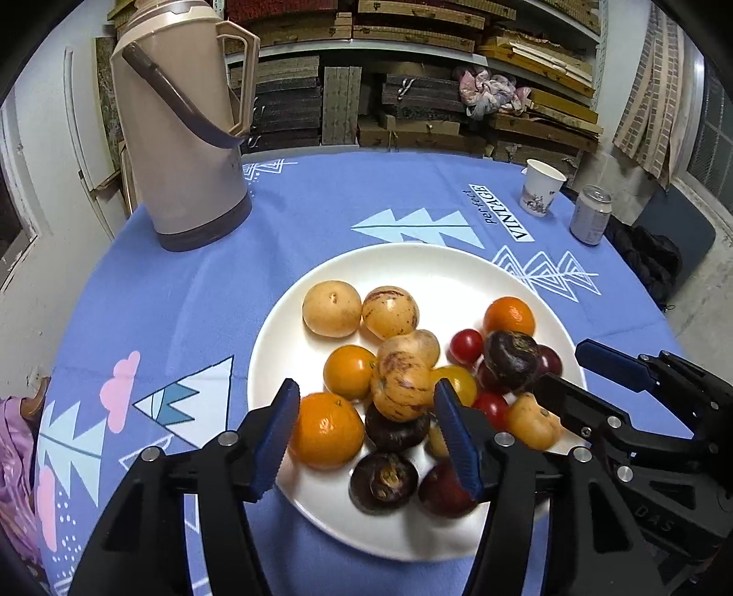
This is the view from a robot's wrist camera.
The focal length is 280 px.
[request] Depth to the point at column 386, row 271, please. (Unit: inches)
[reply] I'd say 10.3 in.
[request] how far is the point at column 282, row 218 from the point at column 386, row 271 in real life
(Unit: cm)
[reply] Somewhere around 18.8 cm.
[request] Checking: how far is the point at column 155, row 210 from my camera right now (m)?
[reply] About 0.276 m.
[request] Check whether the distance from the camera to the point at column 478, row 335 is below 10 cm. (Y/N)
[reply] N
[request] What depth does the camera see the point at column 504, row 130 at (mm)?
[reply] Approximately 1017 mm.
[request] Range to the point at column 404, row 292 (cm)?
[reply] It's 21.0 cm away.
